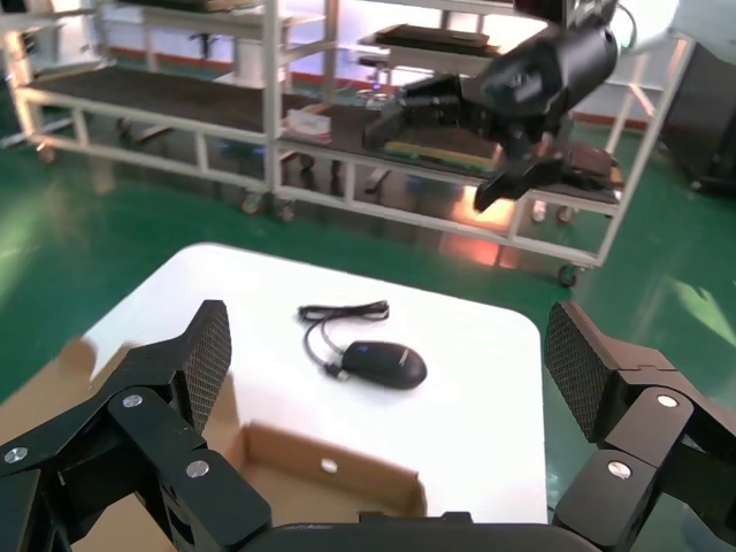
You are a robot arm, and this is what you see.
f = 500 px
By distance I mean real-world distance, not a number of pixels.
The distance of pixel (599, 219) from pixel (719, 263) is about 2.0 ft.
Out of pixel (489, 480) and pixel (599, 219), closest to the camera is pixel (489, 480).
Pixel (186, 175) sits 8.7 ft from the camera.
The picture puts pixel (447, 289) at a depth of 6.8 ft.
The picture puts pixel (593, 269) at a depth of 7.6 ft.
In camera coordinates, pixel (719, 263) has a depth of 8.2 ft.
